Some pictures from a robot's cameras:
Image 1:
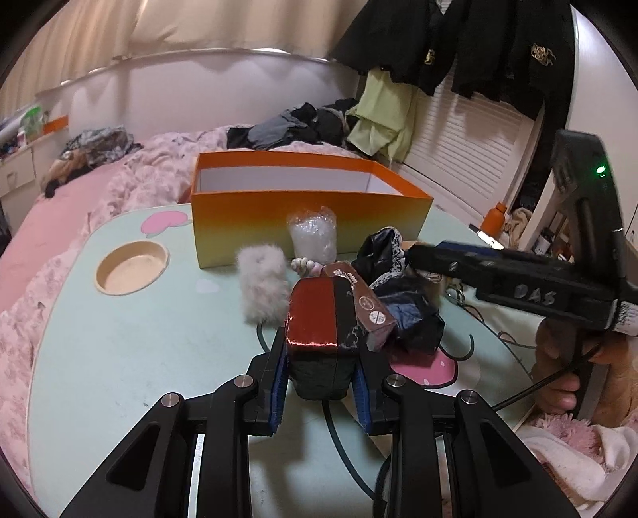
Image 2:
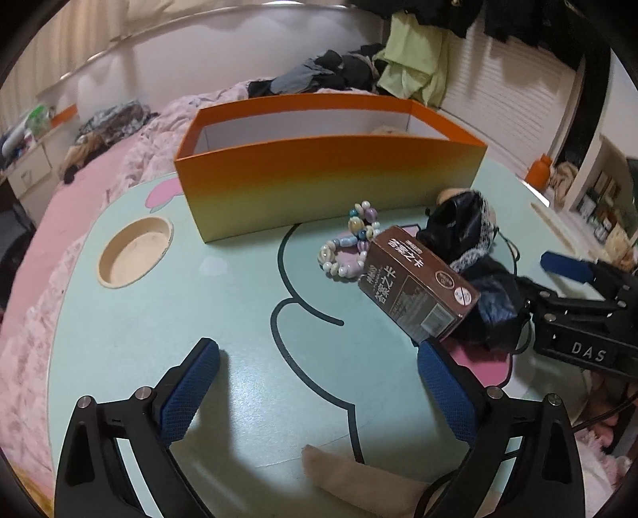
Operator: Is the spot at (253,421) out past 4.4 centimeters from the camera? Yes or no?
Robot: yes
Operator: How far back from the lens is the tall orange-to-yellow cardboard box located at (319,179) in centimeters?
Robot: 14.8 centimeters
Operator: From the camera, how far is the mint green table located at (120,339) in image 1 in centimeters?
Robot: 12.3 centimeters
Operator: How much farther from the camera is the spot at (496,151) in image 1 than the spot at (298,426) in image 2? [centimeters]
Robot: 56.9 centimeters
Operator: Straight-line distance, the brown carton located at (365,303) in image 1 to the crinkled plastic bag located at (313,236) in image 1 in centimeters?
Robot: 6.9 centimeters
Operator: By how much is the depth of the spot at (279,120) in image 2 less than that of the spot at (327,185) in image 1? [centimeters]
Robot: 10.5 centimeters
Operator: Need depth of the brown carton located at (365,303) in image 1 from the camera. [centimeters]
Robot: 13.6 centimeters
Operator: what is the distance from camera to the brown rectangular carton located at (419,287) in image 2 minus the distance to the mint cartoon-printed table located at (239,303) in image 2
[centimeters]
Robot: -3.5 centimeters
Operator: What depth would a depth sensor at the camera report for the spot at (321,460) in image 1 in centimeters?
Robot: 9.8 centimeters
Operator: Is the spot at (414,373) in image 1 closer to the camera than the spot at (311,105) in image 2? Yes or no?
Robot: yes
